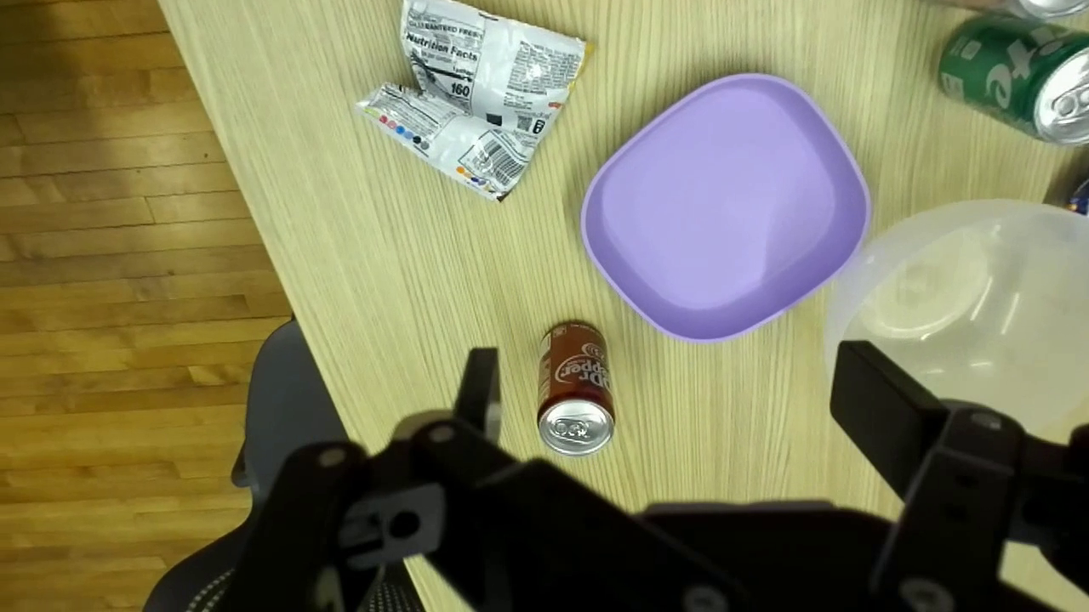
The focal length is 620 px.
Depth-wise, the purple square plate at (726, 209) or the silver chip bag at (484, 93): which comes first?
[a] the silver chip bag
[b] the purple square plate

[a] the silver chip bag

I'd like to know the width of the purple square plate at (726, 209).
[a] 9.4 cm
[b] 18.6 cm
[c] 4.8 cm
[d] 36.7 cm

[b] 18.6 cm

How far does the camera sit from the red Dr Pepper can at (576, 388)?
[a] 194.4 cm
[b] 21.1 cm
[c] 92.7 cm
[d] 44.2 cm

[d] 44.2 cm

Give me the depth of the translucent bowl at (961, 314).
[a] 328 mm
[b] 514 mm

[b] 514 mm

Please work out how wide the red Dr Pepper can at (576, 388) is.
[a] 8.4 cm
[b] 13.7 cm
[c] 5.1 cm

[c] 5.1 cm

